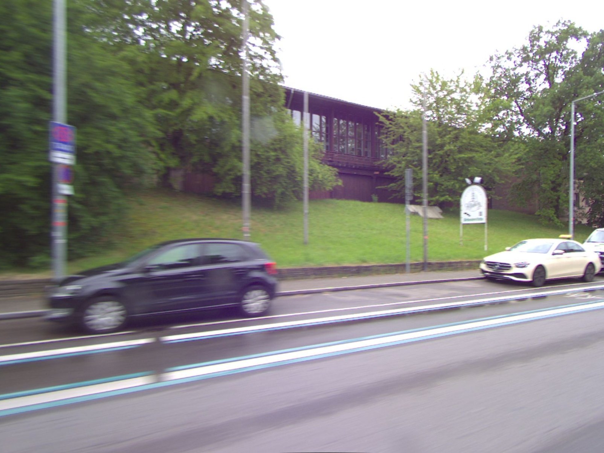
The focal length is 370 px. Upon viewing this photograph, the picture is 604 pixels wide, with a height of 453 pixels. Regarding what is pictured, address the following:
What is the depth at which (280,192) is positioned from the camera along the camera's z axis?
80.0 ft

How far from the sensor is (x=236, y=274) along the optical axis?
23.1ft

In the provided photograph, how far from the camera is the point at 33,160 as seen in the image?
28.8 ft

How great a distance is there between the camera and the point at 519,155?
97.5ft

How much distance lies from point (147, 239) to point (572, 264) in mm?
14687

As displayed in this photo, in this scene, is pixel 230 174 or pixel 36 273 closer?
pixel 36 273

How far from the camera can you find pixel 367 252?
1415 centimetres

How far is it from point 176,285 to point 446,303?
5.57 metres

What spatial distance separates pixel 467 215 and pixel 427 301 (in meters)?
12.2

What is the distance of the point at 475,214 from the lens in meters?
18.5

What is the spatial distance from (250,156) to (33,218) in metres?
9.80

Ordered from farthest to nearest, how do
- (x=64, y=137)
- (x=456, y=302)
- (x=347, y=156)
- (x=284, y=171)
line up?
(x=347, y=156) → (x=284, y=171) → (x=64, y=137) → (x=456, y=302)

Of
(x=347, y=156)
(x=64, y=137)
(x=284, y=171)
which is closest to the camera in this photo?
(x=64, y=137)

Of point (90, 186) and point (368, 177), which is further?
point (368, 177)

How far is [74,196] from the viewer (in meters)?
9.47

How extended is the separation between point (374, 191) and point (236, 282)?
25.1m

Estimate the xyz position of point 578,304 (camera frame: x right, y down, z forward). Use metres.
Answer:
(5.91, 1.61, 7.53)

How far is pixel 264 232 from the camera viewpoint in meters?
16.7

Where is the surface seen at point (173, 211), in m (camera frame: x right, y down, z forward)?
(-5.49, -0.61, 16.47)

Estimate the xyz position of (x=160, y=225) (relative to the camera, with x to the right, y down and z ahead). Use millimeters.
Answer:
(-5408, -53, 14747)

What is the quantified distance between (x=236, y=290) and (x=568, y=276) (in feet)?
40.0

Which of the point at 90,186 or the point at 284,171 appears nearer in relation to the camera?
the point at 90,186

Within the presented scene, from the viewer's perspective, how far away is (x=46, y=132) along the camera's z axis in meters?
9.21
